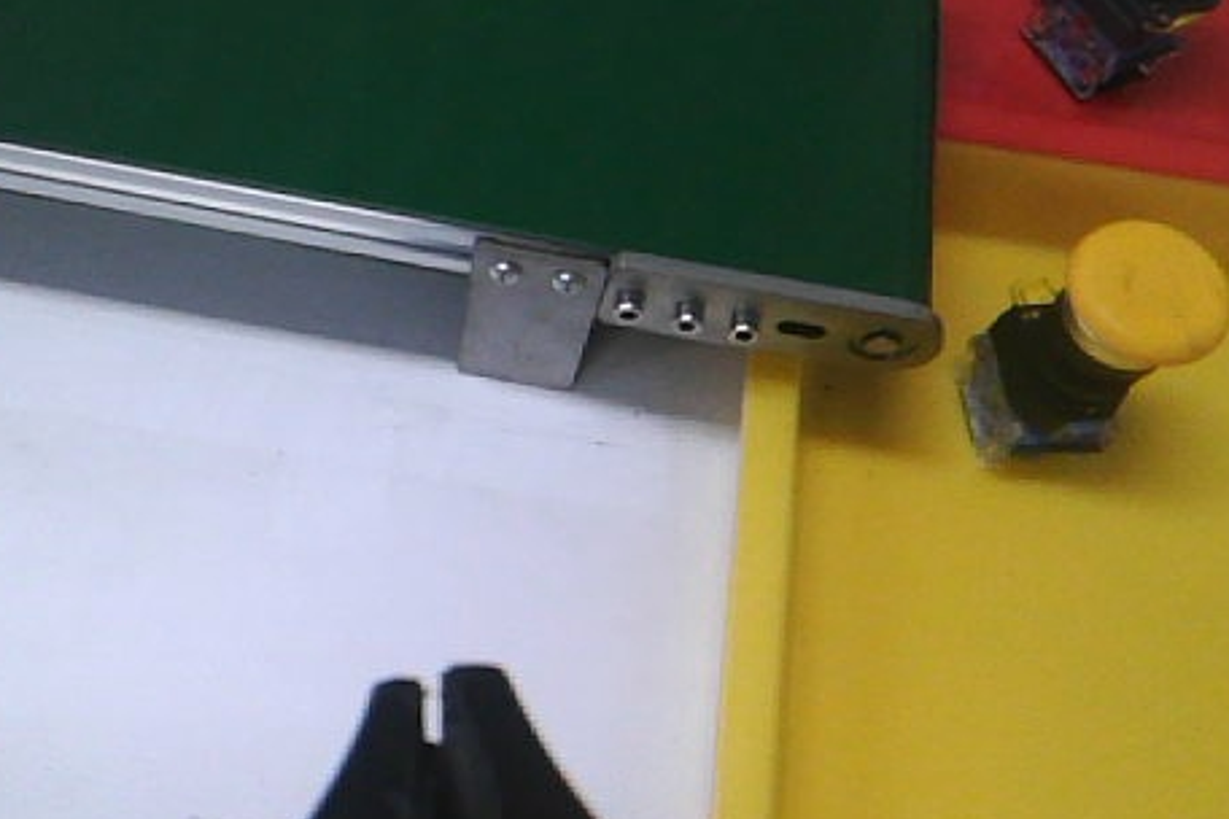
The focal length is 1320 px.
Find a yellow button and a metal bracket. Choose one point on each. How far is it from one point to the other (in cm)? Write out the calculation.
Yellow button: pixel (1146, 292), depth ≈ 31.1 cm
Metal bracket: pixel (534, 297), depth ≈ 33.3 cm
Offset in the image plane ≈ 14.0 cm
Depth offset = 33.3 - 31.1 = 2.2 cm
Distance = √(offset in the image plane² + depth offset²) = √(14.0² + 2.2²) = 14.2 cm
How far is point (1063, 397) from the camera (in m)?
0.342
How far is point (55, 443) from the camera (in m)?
0.366
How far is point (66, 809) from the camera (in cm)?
32.5
